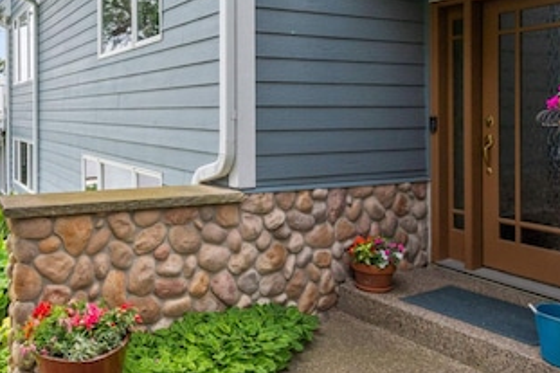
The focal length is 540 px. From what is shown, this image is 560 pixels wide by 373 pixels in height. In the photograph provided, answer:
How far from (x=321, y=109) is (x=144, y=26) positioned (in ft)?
6.62

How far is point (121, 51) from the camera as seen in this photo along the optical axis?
5.43 meters

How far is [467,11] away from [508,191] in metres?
1.42

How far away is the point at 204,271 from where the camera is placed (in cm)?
384

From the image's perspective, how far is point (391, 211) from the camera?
15.4 ft

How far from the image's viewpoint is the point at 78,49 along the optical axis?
6722 mm

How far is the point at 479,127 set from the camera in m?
4.61

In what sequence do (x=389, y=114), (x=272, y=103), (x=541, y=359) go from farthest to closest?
(x=389, y=114), (x=272, y=103), (x=541, y=359)

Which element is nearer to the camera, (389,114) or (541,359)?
(541,359)

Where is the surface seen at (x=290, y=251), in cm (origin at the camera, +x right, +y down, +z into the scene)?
(5, 46, 417)

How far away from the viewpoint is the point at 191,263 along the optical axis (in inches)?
148

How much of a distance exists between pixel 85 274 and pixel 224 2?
2.03 meters

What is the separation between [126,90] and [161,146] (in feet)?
3.33

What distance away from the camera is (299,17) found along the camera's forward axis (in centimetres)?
398

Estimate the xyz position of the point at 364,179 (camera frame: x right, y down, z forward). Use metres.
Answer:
(0.64, -0.08, 4.52)

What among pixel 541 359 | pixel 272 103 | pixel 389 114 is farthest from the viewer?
pixel 389 114

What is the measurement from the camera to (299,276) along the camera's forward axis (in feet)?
14.0

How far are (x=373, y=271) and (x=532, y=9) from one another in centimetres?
222

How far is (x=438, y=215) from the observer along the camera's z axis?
488cm

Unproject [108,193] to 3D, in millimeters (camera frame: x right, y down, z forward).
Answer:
(-1197, 53, 3673)

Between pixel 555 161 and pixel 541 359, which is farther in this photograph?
pixel 555 161

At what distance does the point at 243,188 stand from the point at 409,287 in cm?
147

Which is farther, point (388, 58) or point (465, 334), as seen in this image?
point (388, 58)
